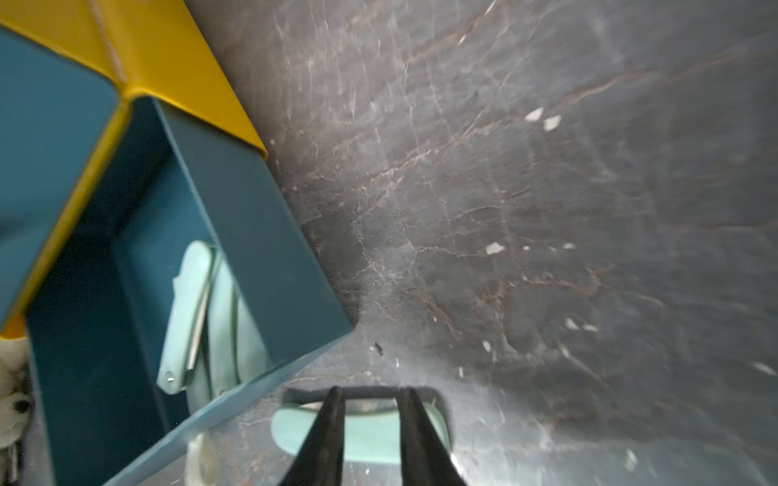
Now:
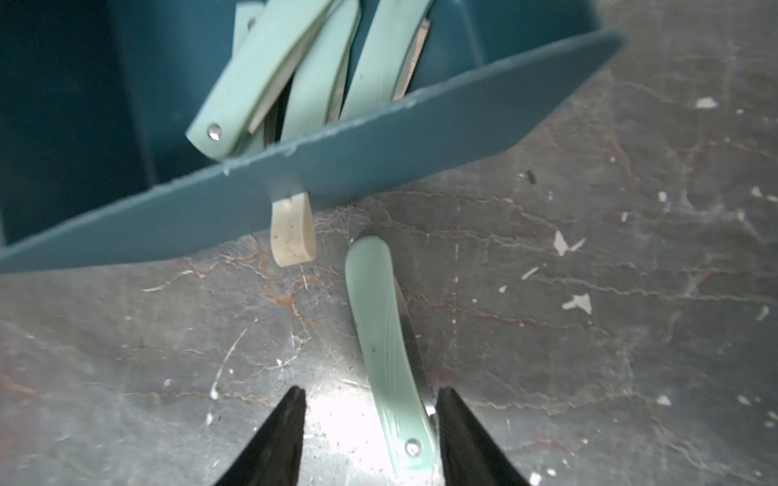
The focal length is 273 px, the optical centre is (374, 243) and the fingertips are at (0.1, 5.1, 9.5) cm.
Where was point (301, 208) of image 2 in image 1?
[200, 445]
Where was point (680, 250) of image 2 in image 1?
[521, 399]
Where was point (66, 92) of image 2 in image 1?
[96, 378]
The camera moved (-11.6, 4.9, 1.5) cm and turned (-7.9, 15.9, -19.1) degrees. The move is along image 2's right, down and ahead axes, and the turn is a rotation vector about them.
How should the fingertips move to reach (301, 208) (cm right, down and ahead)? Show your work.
In image 1: (200, 445)
Lens distortion: small
Corrected for the turn = (200, 445) rotated by (7.9, -15.9, 19.1) degrees = (21, 348)
Parallax in x = 21 - 301 = -280 px
Pixels from centre = 21 - 374 = -353 px
Depth = (focal length × move right - pixels from centre × move ahead) / parallax = (273 × (-11.6) - (-353) × 1.5) / (-280) = (-3166.8 - (-529.5)) / (-280) = -2637.3 / (-280) = 9.4 cm
Right of the camera = (x - centre x) × depth / focal length = (301 - 374) × 9.4 / 273 = -2.5 cm
Down from the camera = (y - centre y) × depth / focal length = (208 - 243) × 9.4 / 273 = -1.2 cm
Offset = (right, down, depth) - fingertips = (-2.5, -1.2, 9.4) - (0.1, 5.1, 9.5) = (-2.6, -6.3, -0.1) cm
Is that point where the fingertips would close? no
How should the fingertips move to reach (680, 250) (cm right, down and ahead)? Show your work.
In image 1: (521, 399)
Lens distortion: small
Corrected for the turn = (521, 399) rotated by (7.9, -15.9, 19.1) degrees = (385, 365)
Parallax in x = 385 - 680 = -295 px
Pixels from centre = 385 - 374 = 11 px
Depth = (focal length × move right - pixels from centre × move ahead) / parallax = (273 × (-11.6) - 11 × 1.5) / (-295) = (-3166.8 - 16.5) / (-295) = -3183.3 / (-295) = 10.8 cm
Right of the camera = (x - centre x) × depth / focal length = (680 - 374) × 10.8 / 273 = 12.1 cm
Down from the camera = (y - centre y) × depth / focal length = (250 - 243) × 10.8 / 273 = 0.3 cm
Offset = (right, down, depth) - fingertips = (12.1, 0.3, 10.8) - (0.1, 5.1, 9.5) = (12.0, -4.8, 1.3) cm
Is that point where the fingertips would close? no
